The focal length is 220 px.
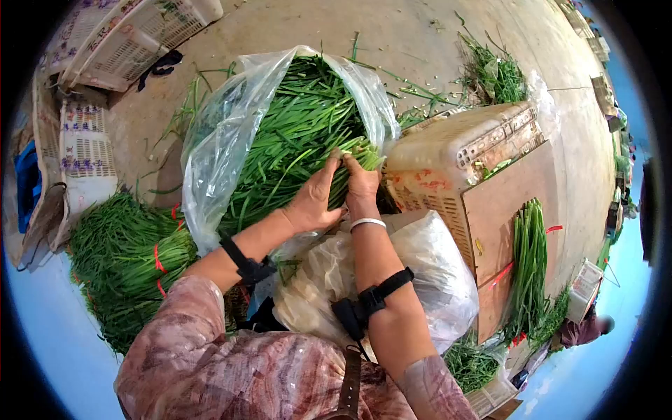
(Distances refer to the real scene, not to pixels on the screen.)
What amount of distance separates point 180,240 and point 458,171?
64.1cm

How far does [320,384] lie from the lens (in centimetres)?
17.2

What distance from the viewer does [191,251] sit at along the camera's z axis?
456 mm

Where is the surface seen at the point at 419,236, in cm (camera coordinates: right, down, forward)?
(14.7, 4.0, 32.9)

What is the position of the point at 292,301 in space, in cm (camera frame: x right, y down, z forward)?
(-6.1, 14.4, 32.4)

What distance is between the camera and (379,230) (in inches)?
13.41

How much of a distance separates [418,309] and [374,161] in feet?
0.85

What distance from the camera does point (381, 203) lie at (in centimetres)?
66.6

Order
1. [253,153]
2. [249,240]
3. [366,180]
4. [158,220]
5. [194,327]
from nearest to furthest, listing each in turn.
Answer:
[194,327] < [249,240] < [366,180] < [253,153] < [158,220]

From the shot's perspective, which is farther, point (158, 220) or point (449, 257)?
point (158, 220)

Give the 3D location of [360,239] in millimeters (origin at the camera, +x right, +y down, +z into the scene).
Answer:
(49, 44, 342)

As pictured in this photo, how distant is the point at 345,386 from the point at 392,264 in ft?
0.60

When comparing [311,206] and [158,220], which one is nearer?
[311,206]

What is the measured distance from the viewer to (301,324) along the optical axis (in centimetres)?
30.2

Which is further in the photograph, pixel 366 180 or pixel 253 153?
pixel 253 153

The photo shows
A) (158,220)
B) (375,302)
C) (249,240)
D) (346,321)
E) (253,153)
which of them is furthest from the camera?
(158,220)

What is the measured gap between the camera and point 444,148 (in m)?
0.33

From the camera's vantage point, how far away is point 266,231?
1.117 feet

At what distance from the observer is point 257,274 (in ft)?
1.19

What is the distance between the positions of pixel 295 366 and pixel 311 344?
3.4 centimetres

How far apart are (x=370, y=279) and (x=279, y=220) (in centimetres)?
17.2

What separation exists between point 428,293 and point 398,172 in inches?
13.73

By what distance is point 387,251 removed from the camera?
0.31 m
